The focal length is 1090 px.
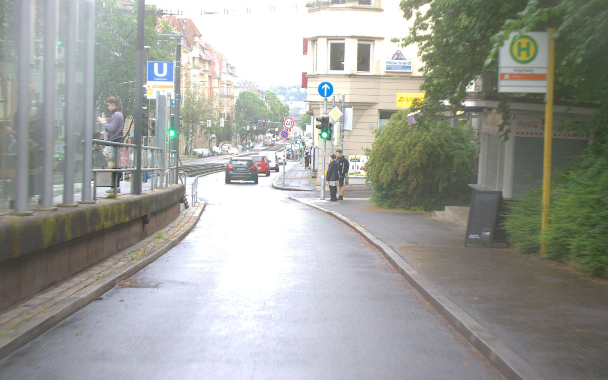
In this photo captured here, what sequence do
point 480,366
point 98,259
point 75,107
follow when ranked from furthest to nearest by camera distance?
point 98,259 > point 75,107 > point 480,366

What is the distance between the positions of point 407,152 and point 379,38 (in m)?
20.2

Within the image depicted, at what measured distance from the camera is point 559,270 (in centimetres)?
1500

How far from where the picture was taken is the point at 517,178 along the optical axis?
836 inches

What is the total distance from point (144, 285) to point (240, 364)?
552 cm

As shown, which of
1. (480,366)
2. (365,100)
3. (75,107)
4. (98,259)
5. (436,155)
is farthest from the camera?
(365,100)

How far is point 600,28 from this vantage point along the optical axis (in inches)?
611

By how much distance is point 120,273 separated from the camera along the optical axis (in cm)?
1389

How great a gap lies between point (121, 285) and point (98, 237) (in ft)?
4.95

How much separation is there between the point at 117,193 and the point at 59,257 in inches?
204

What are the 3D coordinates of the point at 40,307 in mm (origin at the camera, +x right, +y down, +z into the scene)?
(-2566, 1182, 10625)

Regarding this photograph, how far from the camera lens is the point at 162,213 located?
21.6 m

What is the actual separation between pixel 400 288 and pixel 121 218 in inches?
179

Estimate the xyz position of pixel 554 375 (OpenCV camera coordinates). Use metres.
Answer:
(1.71, 1.27, 7.34)

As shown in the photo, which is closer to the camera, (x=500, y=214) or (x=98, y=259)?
(x=98, y=259)

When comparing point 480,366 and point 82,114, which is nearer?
point 480,366

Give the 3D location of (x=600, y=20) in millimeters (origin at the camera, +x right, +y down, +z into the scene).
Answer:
(4248, -2348, 15447)

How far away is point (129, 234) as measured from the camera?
676 inches

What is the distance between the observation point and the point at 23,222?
1038 centimetres

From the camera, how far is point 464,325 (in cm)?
1003

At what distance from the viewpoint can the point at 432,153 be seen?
104 ft

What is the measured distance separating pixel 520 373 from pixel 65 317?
15.4ft

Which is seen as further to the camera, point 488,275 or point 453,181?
point 453,181
